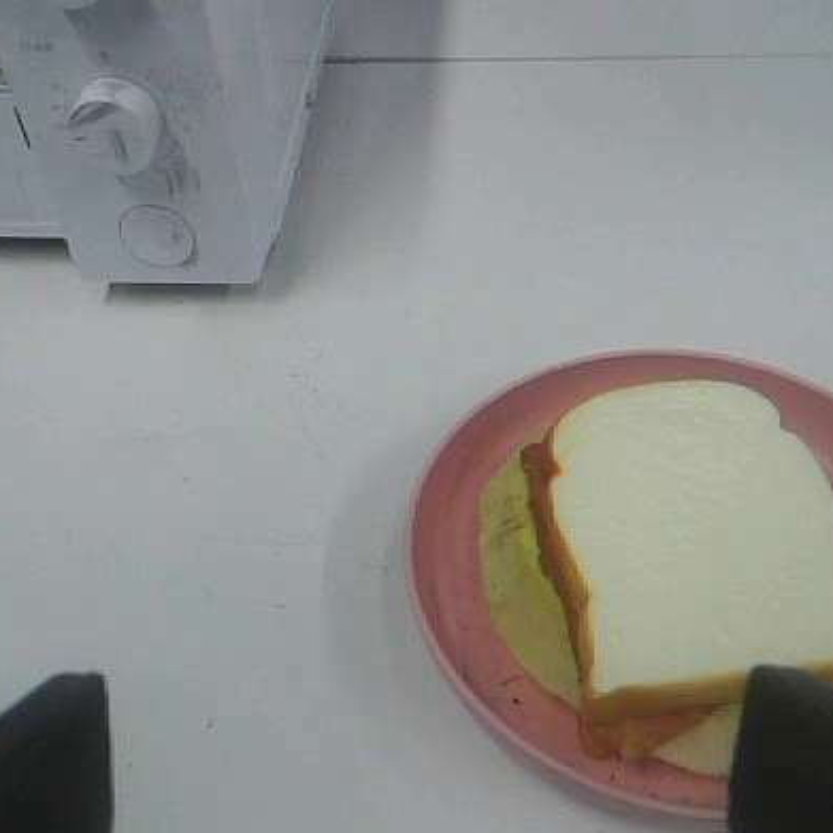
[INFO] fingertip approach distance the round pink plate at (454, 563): 28 centimeters
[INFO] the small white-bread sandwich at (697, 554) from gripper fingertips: 27 centimeters
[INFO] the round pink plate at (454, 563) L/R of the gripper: right
